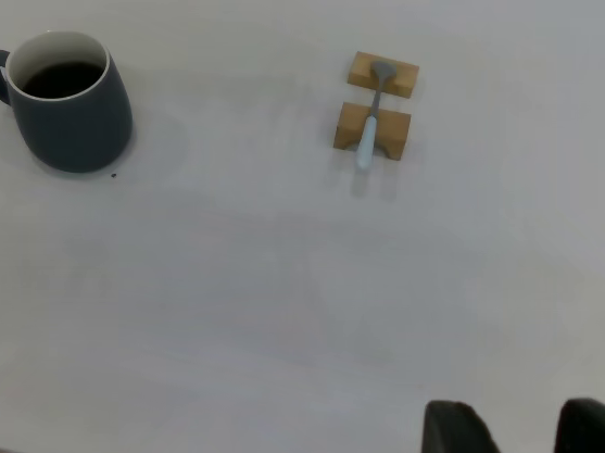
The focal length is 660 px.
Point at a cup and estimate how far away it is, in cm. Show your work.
Position in the image: (77, 130)
Opposite edges: (38, 36), (87, 170)
Span in pixels = √((87 - 38)² + (170 - 36)²) = 143 px
True span ≈ 11.1 cm
Depth = focal length × true span / span in pixels = 660 × 11.1 / 143 = 51.2 cm
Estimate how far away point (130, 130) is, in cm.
57.5
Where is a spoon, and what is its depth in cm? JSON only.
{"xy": [383, 70], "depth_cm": 60.1}
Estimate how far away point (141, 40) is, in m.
0.63
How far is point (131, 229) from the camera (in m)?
0.54
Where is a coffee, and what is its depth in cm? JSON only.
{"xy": [60, 80], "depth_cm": 55.4}
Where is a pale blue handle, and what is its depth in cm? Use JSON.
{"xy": [364, 152], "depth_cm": 53.5}
